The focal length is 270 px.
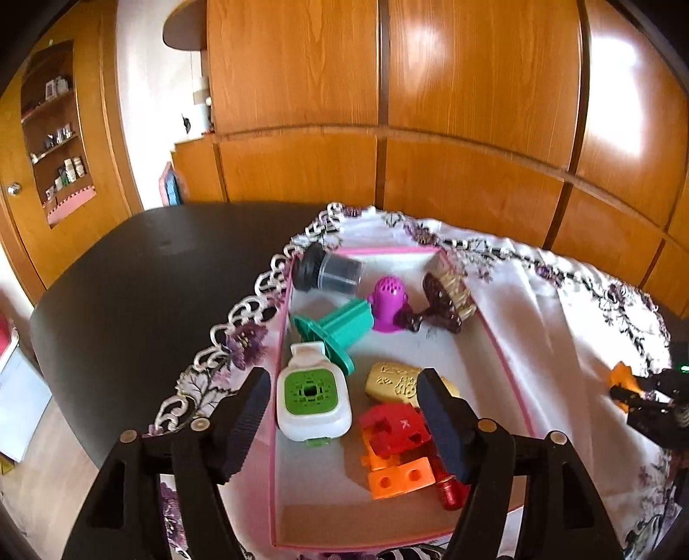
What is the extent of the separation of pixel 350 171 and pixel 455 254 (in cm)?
26.6

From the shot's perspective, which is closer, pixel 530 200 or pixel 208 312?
pixel 208 312

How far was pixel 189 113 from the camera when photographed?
52.1 cm

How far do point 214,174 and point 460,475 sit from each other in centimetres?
71.8

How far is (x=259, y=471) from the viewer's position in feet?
0.53

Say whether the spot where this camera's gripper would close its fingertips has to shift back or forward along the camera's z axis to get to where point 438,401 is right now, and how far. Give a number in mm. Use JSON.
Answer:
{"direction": "back", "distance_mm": 44}

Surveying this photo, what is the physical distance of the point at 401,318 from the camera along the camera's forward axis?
0.26m

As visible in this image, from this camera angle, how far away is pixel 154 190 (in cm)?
127.1

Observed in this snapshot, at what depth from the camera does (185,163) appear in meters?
0.58

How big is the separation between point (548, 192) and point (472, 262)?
0.867ft

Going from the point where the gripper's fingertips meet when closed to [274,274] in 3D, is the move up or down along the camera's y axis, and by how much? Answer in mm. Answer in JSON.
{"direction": "up", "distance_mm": 70}

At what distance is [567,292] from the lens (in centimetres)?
31.3

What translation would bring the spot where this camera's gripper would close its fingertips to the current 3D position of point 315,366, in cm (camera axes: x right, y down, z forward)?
(-1.9, 1.2, 5.5)

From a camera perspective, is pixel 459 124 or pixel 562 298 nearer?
pixel 562 298

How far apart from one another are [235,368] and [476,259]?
0.35m

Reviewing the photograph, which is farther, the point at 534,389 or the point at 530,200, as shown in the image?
the point at 530,200

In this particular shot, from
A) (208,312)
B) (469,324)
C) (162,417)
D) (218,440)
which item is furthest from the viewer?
(208,312)

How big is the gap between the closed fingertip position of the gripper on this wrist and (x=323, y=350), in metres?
0.08

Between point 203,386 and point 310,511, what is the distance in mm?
149

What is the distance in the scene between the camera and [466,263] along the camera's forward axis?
1.150 ft

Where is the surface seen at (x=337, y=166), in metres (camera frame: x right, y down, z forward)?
(-0.009, -0.269, 0.480)

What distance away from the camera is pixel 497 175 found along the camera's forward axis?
0.39 meters

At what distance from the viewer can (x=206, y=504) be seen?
0.137 feet

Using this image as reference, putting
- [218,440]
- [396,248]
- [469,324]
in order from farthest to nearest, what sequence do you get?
[396,248]
[469,324]
[218,440]

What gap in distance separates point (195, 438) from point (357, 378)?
0.555ft

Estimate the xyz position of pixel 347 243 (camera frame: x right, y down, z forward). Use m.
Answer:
(0.008, -0.085, 0.387)

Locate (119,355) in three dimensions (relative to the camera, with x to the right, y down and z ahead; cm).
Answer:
(-28.0, 6.8, 24.1)
